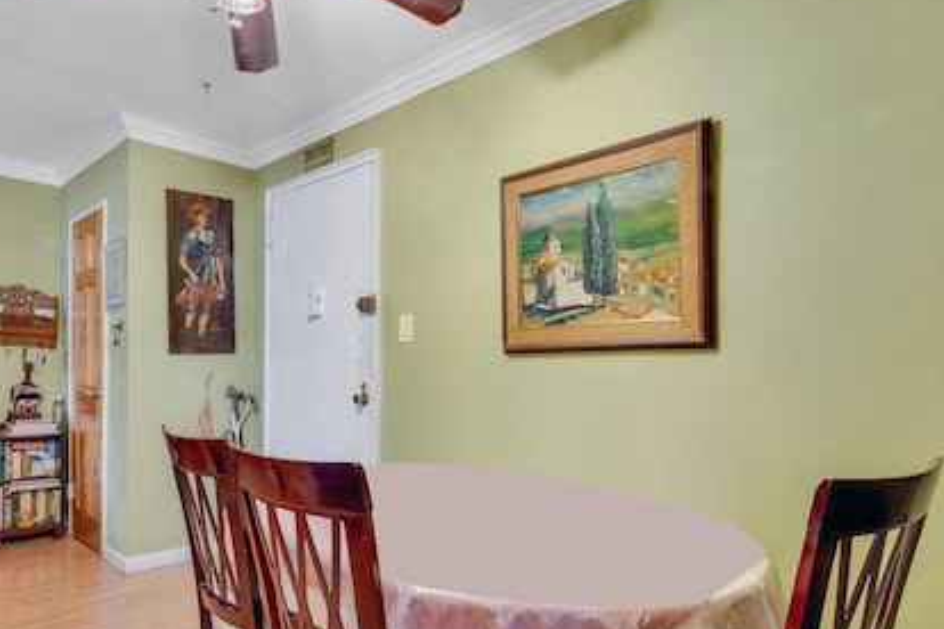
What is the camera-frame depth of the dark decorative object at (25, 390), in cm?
425.0
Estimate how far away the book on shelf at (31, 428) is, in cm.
406.2
